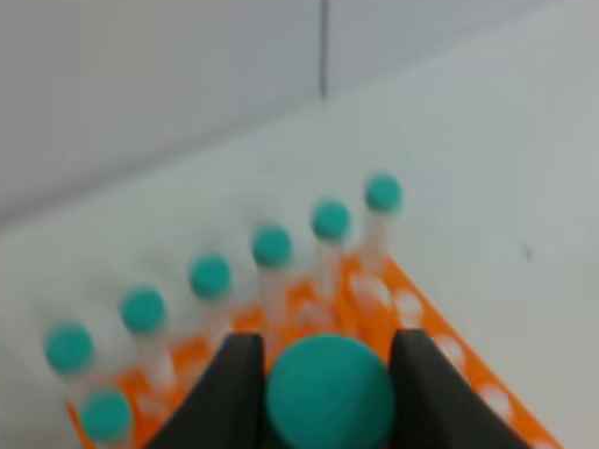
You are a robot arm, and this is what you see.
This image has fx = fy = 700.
> Find the distance between the spot at pixel <447, 129> and the camera.
roughly 60.0 centimeters
> Can you measure the spot at pixel <11, 371> to the spot at pixel <29, 35>?
roughly 20.4 centimeters
> Is the spot at pixel <29, 35> nearer the camera than the spot at pixel <64, 191> is? (yes/no)
yes
> What's the depth of the spot at pixel <506, 344> in this frame?
roughly 46.5 centimeters
> Estimate the true distance between the spot at pixel <521, 342> and the spot at pixel <497, 389>.
roughly 8.6 centimeters
> What is the distance between the camera and the spot at pixel <521, 342>?
roughly 46.6 centimeters
> Along the viewing direction, how far away is the spot at pixel <497, 389>?
roughly 39.0 centimeters
